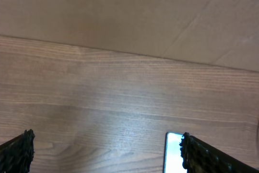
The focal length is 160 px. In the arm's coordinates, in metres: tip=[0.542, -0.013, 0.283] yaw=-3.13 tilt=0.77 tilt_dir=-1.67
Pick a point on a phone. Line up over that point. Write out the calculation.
Phone: pixel (173, 153)
Where the gripper would land: (94, 138)
Error right in the picture ~ 0.187 m
Error up in the picture ~ -0.032 m
Picture right, in the arm's axes = (cos(yaw), sin(yaw)) = (cos(-3.13), sin(-3.13)) = (-1.000, -0.012)
Picture up, in the arm's axes = (-sin(yaw), cos(yaw)) = (0.012, -1.000)
Move = error right * picture right + error up * picture up = 0.187 * (-1.000, -0.012) + (-0.032) * (0.012, -1.000) = (-0.187, 0.030) m
New position = tip + move = (0.542, -0.013) + (-0.187, 0.030) = (0.355, 0.017) m
Length of the move = sqrt((-0.187)**2 + 0.030**2) = 0.189 m
Lined up before moving (within 0.02 m)? 0.189 >= 0.02, so no
